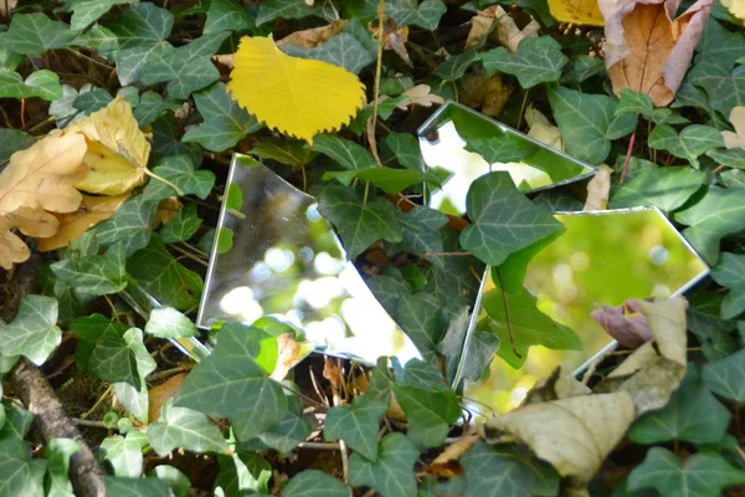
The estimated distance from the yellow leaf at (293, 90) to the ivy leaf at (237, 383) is sixteen centimetres.
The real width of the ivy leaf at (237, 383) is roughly six centimetres.
